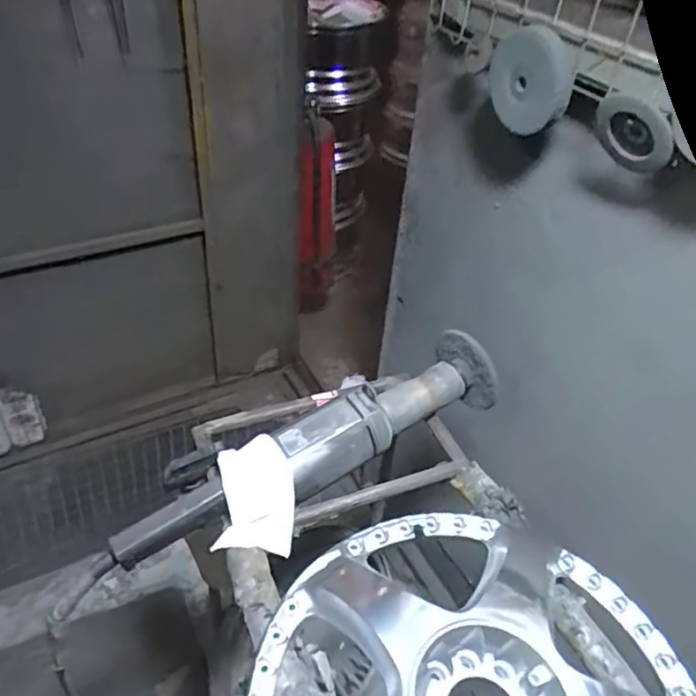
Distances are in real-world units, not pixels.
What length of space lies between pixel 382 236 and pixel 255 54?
100.5 centimetres

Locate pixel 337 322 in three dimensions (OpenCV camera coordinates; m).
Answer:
(-0.038, -0.095, 2.295)

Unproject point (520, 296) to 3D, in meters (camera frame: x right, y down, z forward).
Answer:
(0.256, -0.077, 0.903)

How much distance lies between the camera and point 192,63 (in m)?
1.29

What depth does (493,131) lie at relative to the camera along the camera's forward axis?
0.87 meters

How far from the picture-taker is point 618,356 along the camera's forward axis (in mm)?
779

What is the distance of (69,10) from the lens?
114.5 cm

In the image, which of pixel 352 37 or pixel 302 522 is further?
pixel 352 37

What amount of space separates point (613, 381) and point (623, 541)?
8.13 inches

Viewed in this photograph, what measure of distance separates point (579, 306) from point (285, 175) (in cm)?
90.8

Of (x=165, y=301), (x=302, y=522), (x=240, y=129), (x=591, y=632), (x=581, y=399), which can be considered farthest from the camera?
(x=165, y=301)

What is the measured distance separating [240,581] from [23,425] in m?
1.08

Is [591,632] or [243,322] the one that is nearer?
[591,632]

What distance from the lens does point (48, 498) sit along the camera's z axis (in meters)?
1.53

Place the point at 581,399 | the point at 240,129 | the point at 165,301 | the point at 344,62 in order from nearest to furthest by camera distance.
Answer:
1. the point at 581,399
2. the point at 240,129
3. the point at 165,301
4. the point at 344,62

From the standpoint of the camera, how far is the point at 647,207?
0.70 meters

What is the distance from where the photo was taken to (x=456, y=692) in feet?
1.83

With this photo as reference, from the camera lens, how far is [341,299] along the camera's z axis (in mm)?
2282

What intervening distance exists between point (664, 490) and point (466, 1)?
2.236 ft

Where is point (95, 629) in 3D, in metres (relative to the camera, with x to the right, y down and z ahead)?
(-0.522, 0.582, 1.257)

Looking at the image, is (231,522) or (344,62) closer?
(231,522)

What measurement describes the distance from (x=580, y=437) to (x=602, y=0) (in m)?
0.52

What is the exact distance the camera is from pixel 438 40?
872 mm
